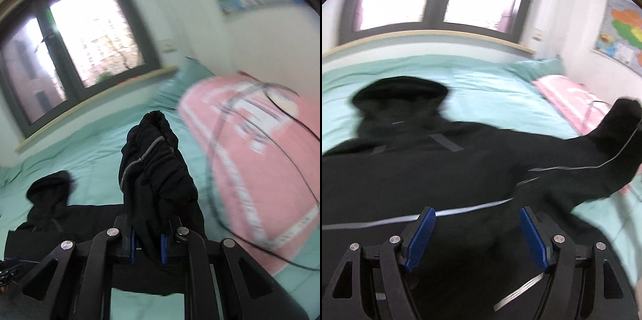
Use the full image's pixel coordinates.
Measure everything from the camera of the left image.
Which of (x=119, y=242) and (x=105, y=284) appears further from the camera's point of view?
(x=119, y=242)

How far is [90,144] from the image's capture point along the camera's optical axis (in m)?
0.758

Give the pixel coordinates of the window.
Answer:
[78, 56]

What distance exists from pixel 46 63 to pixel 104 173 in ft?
3.052

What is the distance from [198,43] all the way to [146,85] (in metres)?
0.399

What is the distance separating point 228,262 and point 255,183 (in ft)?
0.757

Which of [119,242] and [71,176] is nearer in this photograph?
[119,242]

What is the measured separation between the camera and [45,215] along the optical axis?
40.6 cm

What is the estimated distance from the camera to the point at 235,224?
0.239 meters

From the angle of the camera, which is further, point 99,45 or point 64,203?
point 99,45

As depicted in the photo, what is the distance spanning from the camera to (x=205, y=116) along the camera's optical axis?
462 millimetres

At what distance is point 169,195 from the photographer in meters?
0.093

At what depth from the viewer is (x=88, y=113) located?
835mm

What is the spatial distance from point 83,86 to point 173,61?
0.592 meters

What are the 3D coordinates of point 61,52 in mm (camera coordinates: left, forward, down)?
(629, 656, -731)

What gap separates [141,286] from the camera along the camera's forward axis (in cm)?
19.7

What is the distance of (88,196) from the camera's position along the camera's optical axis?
1.510ft

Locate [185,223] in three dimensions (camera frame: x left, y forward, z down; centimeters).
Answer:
(-1.9, 10.1, 4.5)
